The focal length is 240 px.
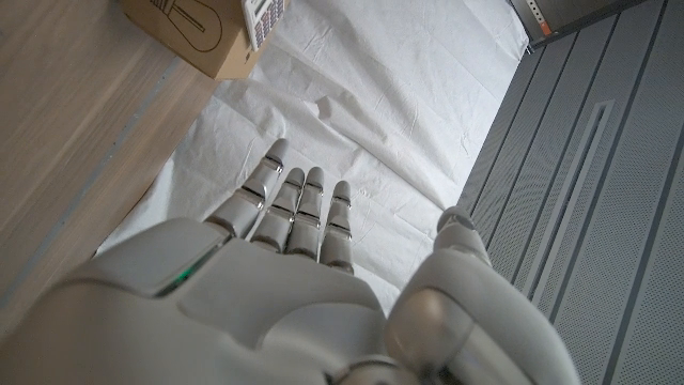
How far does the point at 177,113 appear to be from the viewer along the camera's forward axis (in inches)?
18.04

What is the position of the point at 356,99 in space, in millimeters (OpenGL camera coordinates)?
(58, 277, -721)

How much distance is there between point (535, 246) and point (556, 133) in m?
0.705

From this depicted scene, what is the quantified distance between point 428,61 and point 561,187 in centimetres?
105.7

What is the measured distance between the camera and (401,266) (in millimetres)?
832

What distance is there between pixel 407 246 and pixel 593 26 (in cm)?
207.3

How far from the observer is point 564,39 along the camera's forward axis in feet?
5.681

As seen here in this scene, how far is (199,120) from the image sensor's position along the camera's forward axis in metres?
0.582

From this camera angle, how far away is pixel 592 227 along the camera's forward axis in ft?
3.597

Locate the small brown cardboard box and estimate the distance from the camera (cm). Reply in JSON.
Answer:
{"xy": [199, 32], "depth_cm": 20.9}

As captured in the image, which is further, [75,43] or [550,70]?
[550,70]

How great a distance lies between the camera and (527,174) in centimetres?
144.8

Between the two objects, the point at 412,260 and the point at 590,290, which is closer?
the point at 412,260

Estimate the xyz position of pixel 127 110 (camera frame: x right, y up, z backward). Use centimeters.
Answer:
(-26.9, 10.4, -30.4)

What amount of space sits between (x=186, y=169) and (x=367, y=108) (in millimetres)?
528

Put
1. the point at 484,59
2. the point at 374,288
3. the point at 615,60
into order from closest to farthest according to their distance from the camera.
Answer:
the point at 374,288 < the point at 484,59 < the point at 615,60

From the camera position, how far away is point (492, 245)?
1.399m

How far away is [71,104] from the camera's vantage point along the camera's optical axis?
0.218 m
